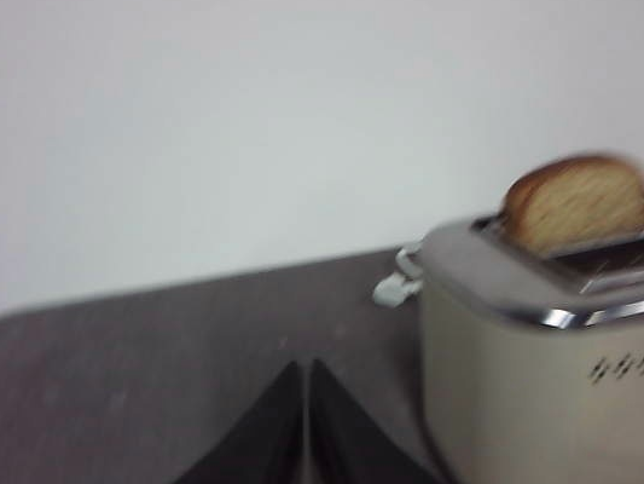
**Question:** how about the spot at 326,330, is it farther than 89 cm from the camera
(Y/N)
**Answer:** N

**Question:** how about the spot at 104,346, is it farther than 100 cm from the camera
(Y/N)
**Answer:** N

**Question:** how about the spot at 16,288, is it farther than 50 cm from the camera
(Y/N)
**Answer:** Y

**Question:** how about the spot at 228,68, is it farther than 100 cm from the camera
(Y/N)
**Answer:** N

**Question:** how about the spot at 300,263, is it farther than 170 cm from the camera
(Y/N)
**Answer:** N

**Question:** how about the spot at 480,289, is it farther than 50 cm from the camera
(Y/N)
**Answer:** N

